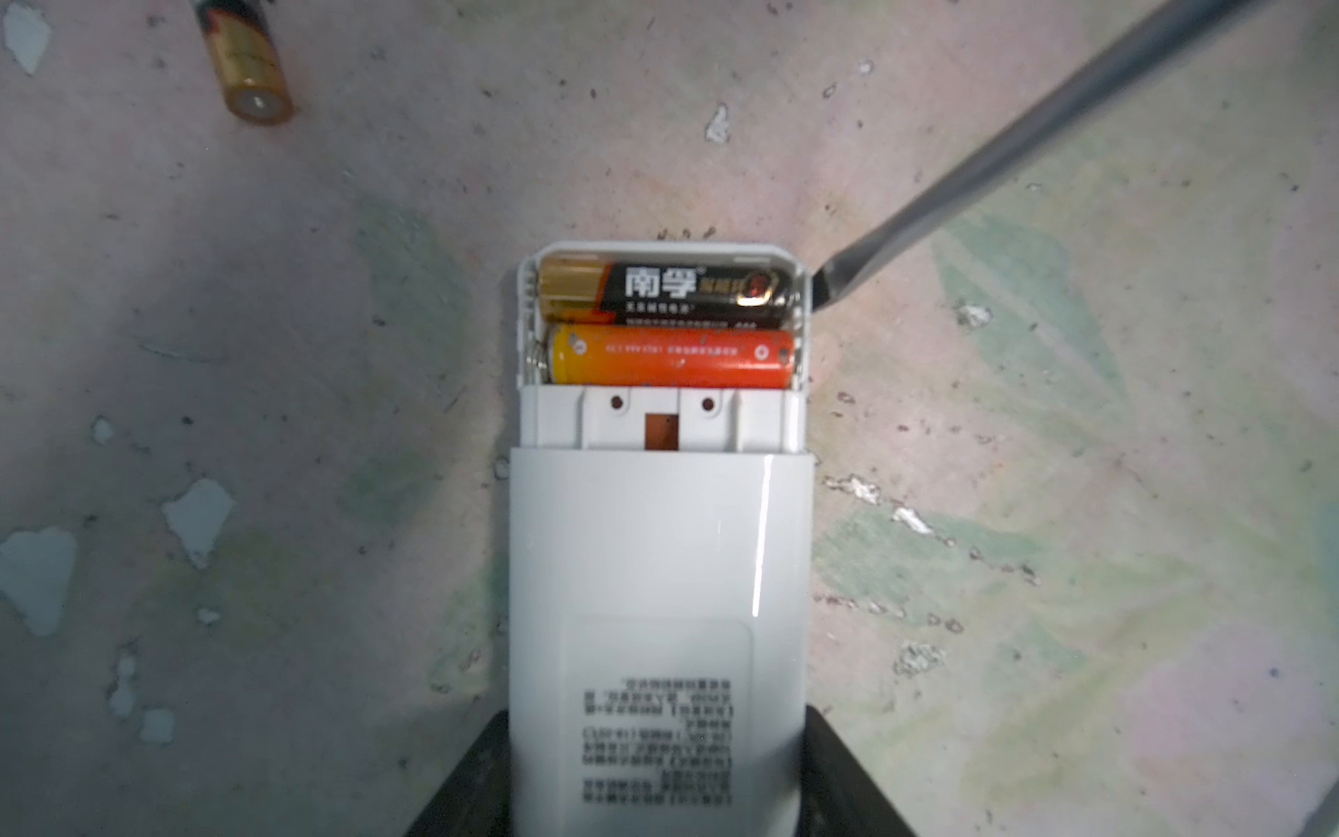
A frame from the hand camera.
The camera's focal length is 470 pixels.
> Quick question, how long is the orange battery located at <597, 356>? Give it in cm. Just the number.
4.4
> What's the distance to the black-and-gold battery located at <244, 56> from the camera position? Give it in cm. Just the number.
8.4
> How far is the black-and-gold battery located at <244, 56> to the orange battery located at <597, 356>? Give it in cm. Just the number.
8.1
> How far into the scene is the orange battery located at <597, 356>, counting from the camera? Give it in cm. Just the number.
8.2
